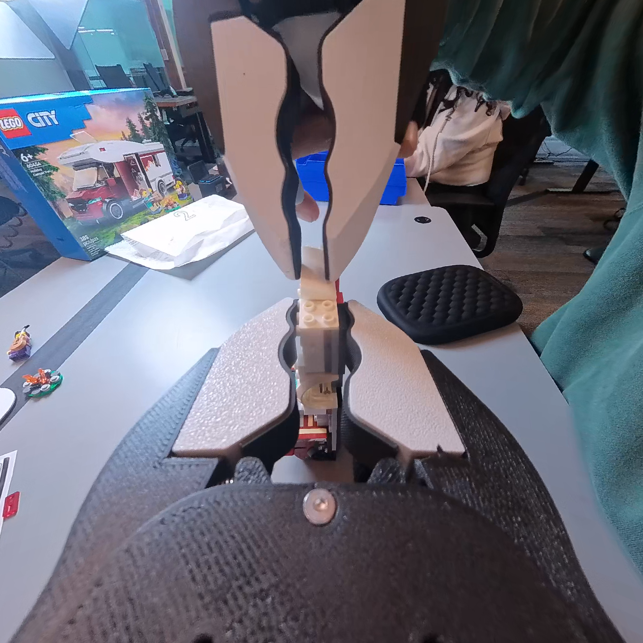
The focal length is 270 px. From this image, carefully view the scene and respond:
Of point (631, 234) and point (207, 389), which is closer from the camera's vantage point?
point (207, 389)

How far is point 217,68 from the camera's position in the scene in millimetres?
97

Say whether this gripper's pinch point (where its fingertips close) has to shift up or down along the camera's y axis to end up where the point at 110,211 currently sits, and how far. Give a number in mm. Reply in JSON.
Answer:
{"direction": "up", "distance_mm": 193}

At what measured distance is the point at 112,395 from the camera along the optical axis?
28.9 centimetres

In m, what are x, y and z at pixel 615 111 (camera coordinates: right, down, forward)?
(0.238, -0.169, 0.218)

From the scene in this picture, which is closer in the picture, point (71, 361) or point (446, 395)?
point (446, 395)

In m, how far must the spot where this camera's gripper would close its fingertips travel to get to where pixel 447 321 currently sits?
0.244

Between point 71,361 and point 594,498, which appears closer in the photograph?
point 594,498

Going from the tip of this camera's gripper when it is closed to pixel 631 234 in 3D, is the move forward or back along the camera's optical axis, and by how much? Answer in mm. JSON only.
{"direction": "forward", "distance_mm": 73}

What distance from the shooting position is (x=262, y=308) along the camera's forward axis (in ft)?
1.273

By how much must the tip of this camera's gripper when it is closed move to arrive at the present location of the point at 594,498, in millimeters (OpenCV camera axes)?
(217, 149, 70)

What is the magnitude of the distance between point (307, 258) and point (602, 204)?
369.8 centimetres

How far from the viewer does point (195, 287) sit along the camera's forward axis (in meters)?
0.427

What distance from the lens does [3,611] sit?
17.5 centimetres

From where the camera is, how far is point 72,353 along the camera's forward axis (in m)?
0.333

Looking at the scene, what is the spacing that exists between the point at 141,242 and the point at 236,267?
17.1 cm

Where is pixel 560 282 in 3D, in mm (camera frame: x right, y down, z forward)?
(1485, -243, 1679)

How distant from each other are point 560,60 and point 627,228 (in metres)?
0.146

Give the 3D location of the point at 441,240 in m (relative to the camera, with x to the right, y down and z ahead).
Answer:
(0.231, -0.156, 0.520)

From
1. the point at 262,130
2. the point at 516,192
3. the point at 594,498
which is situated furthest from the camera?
the point at 516,192

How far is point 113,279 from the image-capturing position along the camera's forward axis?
44.7 centimetres

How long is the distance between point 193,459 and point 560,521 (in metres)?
0.076

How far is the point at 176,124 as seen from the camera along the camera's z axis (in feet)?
10.202

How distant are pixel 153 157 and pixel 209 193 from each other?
236mm

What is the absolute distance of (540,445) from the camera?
243mm

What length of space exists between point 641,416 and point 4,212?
2507mm

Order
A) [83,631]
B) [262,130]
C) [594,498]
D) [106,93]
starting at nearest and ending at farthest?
[83,631]
[262,130]
[594,498]
[106,93]
